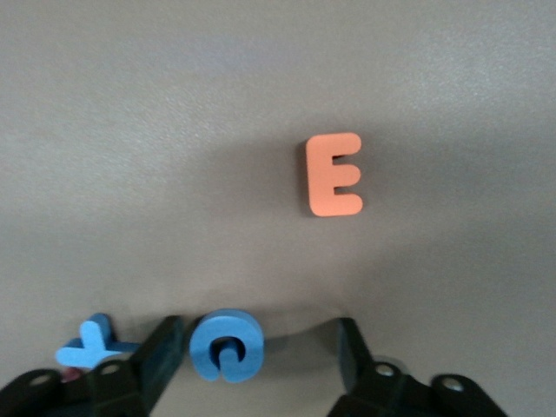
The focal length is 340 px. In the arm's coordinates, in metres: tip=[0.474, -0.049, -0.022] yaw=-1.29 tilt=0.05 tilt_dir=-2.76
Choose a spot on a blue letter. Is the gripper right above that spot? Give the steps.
Blue letter: pixel (226, 346)
Going straight down, the gripper lands at: (259, 339)
Gap right in the image ≈ -0.012 m
Gap up in the image ≈ 0.008 m (measured parallel to the ground, though from here the point appears below the landing spot)
Image right, in the arm's axes = (cos(yaw), sin(yaw)) = (cos(-1.29), sin(-1.29)) = (0.277, -0.961)
Image up, in the arm's axes = (-sin(yaw), cos(yaw)) = (0.961, 0.277)
Move = gap right × image right + gap up × image up = -0.012 × (0.277, -0.961) + 0.008 × (0.961, 0.277) = (0.004, 0.014) m
Target = tip + move = (0.474, -0.049) + (0.004, 0.014) = (0.478, -0.035) m
Distance to move = √(0.004² + 0.014²) = 0.015 m
Lined up (within 0.02 m)? 0.015 < 0.02, so yes
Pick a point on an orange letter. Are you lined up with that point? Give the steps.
Orange letter: pixel (334, 174)
Going straight down, the gripper lands at: (259, 339)
Gap right in the image ≈ 0.032 m
Gap up in the image ≈ 0.080 m
Image right, in the arm's axes = (cos(yaw), sin(yaw)) = (cos(-1.29), sin(-1.29)) = (0.277, -0.961)
Image up, in the arm's axes = (-sin(yaw), cos(yaw)) = (0.961, 0.277)
Move = gap right × image right + gap up × image up = 0.032 × (0.277, -0.961) + 0.080 × (0.961, 0.277) = (0.086, -0.009) m
Target = tip + move = (0.474, -0.049) + (0.086, -0.009) = (0.560, -0.058) m
Distance to move = √(0.086² + (-0.009)²) = 0.086 m
Lined up (within 0.02 m)? 0.086 ≥ 0.02, so no
